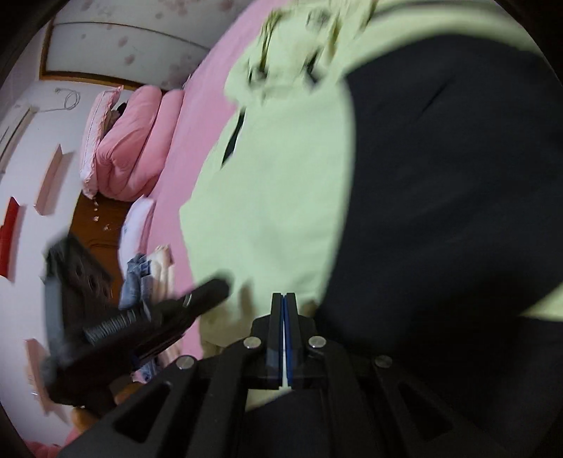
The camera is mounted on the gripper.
### Compute the depth of the black panel seen at (x=440, y=194) in camera coordinates. (Unit: m)
Close to 0.079 m.

### Which one's further back, the surface at (x=390, y=95) or the surface at (x=301, y=419)?
Farther: the surface at (x=301, y=419)

### distance from the green cloth seen at (x=275, y=198) to the surface at (x=176, y=152)? (Unit: m)
Roughly 0.673 m.

### Find the depth of the green cloth seen at (x=275, y=198). (Unit: m)
Somewhere near 0.169 m.

### Please report the distance between the lens and the surface at (x=354, y=69). (Unit: m)
About 0.122 m.

### If I'm looking through this camera, how far away is the surface at (x=176, y=152)? (Unit: m)
Roughly 0.654 m.

### camera to the surface at (x=131, y=243) distance pls
(Unit: m)
Around 0.729 m.

### The black panel seen at (x=440, y=194) is how far from the surface at (x=131, y=243)? (Unit: m)
The distance is about 0.953 m.

